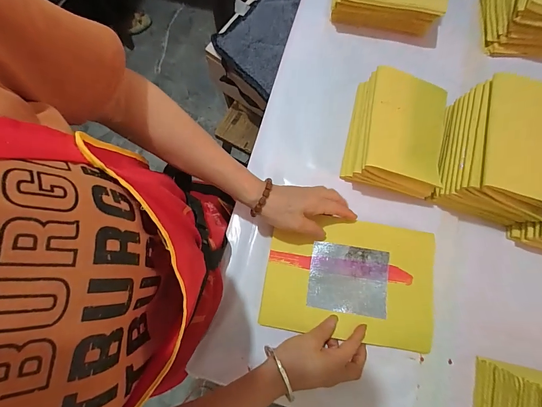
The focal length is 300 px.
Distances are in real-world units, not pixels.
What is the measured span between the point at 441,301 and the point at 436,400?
126mm

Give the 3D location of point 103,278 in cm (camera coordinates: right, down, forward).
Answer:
(-8.9, 4.0, 16.0)

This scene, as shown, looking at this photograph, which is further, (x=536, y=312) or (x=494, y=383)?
(x=536, y=312)

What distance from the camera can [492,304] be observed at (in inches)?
16.86

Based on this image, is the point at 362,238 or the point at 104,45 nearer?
the point at 104,45

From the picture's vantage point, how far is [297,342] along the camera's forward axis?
34.8 centimetres

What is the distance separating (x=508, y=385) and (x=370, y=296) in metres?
0.171

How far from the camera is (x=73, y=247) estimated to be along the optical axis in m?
0.150

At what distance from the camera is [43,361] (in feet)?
0.456

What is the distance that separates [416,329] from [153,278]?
0.347m

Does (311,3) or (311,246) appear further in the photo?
(311,3)

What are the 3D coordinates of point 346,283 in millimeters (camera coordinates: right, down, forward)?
(103, 110, 410)

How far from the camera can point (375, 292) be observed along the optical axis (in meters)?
0.408

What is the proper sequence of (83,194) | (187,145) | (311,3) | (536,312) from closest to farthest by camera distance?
(83,194)
(187,145)
(536,312)
(311,3)

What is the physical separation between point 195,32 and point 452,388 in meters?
1.815

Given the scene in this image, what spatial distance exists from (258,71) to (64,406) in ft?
2.309

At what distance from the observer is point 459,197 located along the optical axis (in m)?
0.407

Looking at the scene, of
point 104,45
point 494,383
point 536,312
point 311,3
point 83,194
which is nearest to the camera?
point 83,194

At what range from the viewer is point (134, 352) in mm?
193

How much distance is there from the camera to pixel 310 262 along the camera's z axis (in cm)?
41.5

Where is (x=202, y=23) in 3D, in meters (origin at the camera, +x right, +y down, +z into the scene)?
(-0.368, -0.966, 1.606)

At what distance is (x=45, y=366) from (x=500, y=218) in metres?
0.523

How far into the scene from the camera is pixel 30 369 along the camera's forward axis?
0.135m
